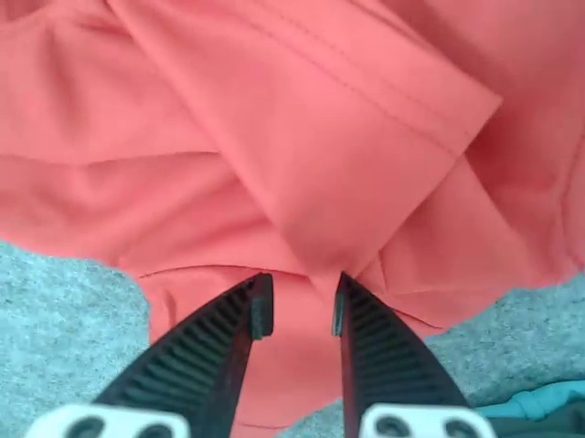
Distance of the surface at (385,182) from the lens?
128 mm

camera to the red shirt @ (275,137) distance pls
124 mm

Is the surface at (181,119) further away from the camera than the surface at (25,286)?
no

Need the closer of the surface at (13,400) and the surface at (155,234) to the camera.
the surface at (155,234)

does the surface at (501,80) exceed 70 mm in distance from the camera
yes

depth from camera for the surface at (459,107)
118 mm

